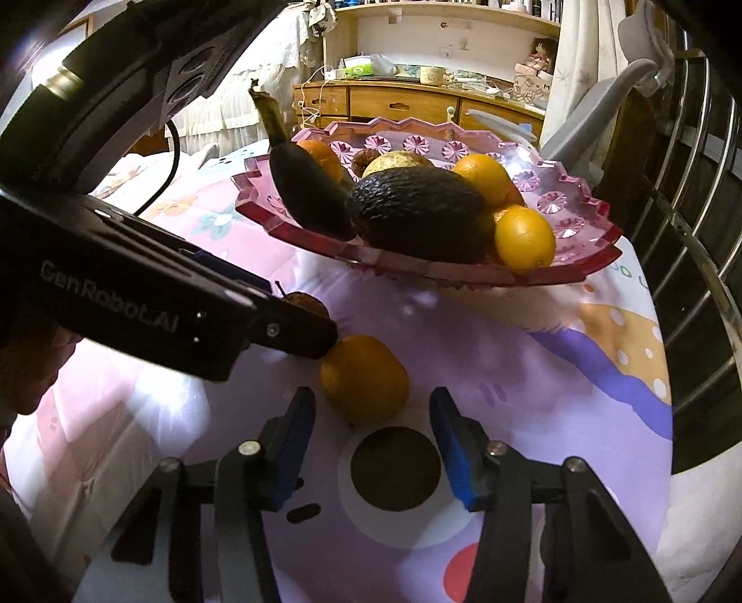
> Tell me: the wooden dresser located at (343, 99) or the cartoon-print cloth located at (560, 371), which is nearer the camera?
cartoon-print cloth
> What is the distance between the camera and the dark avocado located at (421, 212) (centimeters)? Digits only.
11.0
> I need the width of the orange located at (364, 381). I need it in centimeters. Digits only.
3.8
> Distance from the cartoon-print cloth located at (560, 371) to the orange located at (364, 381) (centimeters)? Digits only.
12.4
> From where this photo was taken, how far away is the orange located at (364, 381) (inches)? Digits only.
4.2
